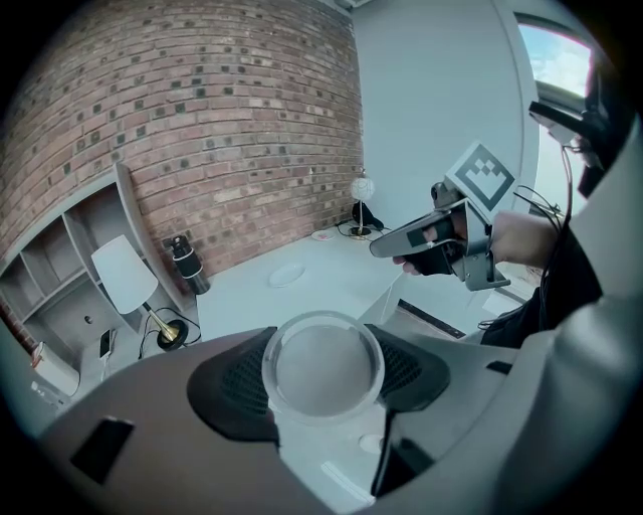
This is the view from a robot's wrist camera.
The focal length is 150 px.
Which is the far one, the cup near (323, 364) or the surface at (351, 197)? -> The surface at (351, 197) is farther.
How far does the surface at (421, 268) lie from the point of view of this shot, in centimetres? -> The camera is 20.2 cm from the surface at (421, 268).
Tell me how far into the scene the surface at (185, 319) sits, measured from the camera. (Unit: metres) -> I'd estimate 0.451 m.
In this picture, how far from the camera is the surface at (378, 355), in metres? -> It's 0.075 m away.
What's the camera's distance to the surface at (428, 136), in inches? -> The camera is 26.5 in from the surface at (428, 136).
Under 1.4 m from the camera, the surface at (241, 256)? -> Yes.
